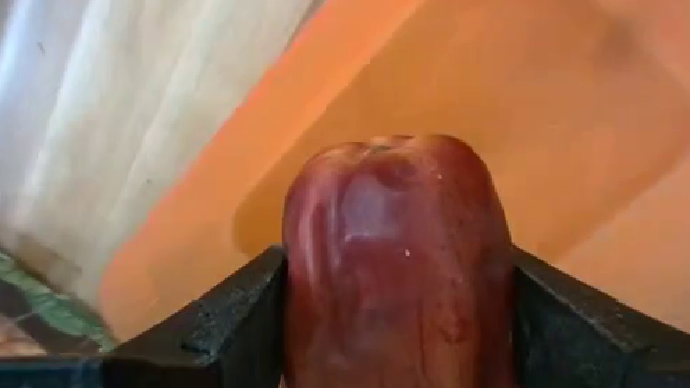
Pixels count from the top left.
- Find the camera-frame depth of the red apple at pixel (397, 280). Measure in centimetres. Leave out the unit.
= 8.2
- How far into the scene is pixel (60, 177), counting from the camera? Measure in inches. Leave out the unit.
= 8.3
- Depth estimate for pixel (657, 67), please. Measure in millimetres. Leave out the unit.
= 157
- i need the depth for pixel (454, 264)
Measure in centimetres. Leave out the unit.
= 8.2
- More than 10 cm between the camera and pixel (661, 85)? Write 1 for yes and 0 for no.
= 1
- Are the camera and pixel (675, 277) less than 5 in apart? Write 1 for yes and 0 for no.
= 0
